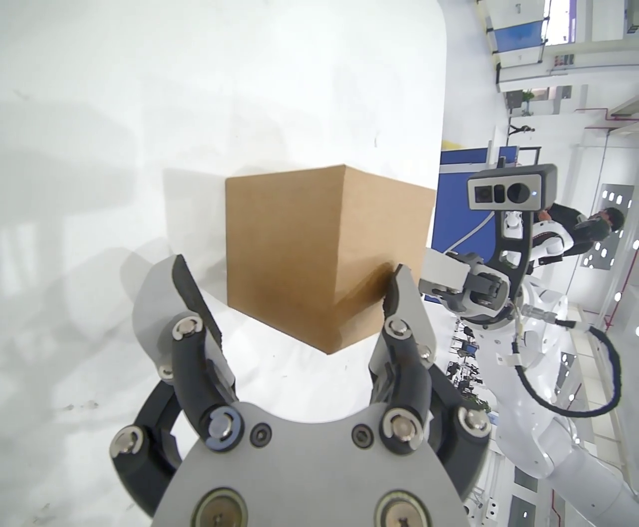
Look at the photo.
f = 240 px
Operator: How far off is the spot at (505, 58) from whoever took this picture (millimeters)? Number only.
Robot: 4160
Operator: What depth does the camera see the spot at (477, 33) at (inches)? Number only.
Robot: 132.9
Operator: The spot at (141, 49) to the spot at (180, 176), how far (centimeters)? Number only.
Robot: 5.5
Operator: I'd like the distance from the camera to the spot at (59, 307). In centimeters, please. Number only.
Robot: 9.0
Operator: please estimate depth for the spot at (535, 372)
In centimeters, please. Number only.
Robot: 27.9
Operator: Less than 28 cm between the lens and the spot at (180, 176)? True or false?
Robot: true
